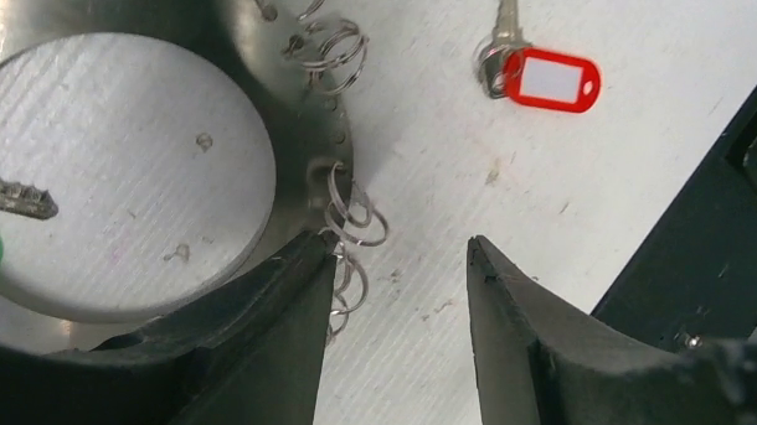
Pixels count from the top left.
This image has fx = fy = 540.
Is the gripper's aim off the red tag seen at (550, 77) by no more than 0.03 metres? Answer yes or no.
No.

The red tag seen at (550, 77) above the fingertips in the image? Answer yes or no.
Yes.

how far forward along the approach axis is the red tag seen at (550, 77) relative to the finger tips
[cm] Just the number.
8.4

